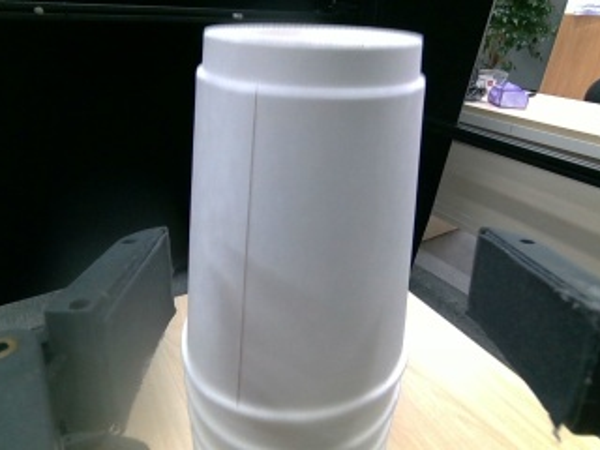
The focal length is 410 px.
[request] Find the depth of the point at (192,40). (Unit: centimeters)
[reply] That's 118.2 cm.
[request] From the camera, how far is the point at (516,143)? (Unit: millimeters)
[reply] Approximately 1099 mm.
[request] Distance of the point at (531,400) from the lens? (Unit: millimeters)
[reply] About 484 mm from the camera.
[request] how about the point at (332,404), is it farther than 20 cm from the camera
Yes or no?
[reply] no
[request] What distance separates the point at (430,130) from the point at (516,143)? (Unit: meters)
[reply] 0.249 m or so.
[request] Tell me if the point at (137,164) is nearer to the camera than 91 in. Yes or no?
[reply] yes
